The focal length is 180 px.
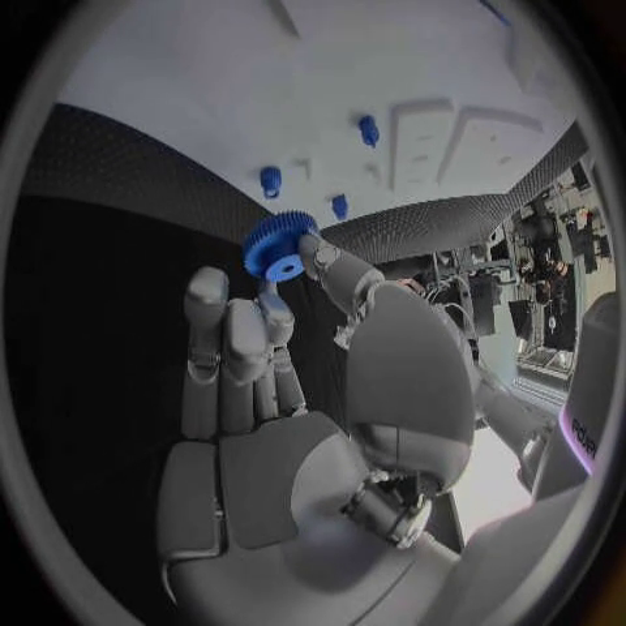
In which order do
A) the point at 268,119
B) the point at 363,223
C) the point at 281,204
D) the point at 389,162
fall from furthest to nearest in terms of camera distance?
1. the point at 363,223
2. the point at 281,204
3. the point at 389,162
4. the point at 268,119

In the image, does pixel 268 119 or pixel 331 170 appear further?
pixel 331 170

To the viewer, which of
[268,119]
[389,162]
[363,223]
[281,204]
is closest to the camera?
[268,119]

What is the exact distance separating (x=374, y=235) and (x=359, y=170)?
22.5 cm

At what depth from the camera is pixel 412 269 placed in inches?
48.21

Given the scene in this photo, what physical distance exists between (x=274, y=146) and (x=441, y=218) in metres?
0.341

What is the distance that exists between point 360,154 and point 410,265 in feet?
4.405

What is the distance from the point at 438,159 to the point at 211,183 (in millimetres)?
241

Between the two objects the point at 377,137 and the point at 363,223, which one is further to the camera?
the point at 363,223

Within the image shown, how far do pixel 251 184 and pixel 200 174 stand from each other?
5.4cm

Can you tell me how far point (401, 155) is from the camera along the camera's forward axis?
0.133 metres

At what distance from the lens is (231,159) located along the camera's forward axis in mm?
124

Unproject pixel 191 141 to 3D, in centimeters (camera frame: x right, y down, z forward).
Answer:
(-9.0, -10.5, 9.2)

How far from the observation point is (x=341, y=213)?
20.7 cm

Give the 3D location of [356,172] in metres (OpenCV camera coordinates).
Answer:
(0.054, -0.123, 0.167)

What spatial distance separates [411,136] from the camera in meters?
0.108

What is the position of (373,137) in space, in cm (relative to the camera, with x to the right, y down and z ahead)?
(5.0, -10.7, 10.3)

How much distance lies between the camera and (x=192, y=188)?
0.471 feet

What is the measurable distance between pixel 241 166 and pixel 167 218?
0.417 feet

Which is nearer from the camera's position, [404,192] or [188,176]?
[188,176]

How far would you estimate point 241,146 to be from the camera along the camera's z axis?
11.5cm

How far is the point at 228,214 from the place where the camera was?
212 millimetres

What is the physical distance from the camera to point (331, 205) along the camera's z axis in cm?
23.0
